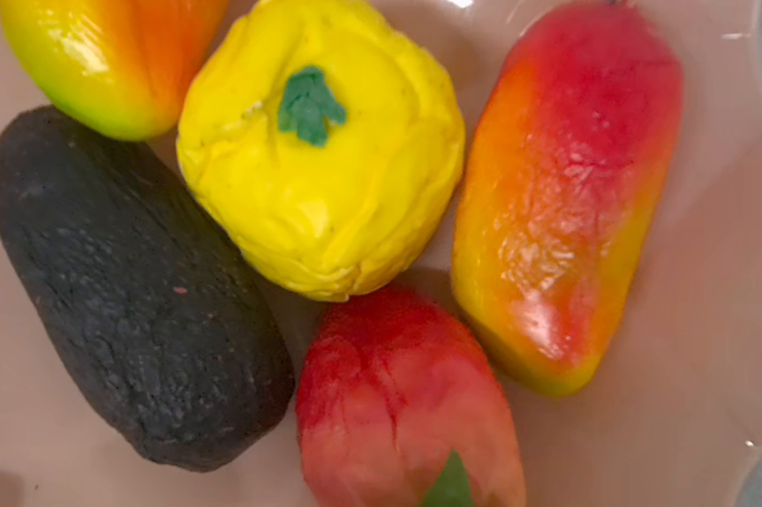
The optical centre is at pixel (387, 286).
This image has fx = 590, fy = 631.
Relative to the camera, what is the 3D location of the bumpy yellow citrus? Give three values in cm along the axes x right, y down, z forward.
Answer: (-1.0, -3.5, 11.3)
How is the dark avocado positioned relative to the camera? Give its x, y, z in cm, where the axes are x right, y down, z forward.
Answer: (-5.1, -1.0, 13.0)
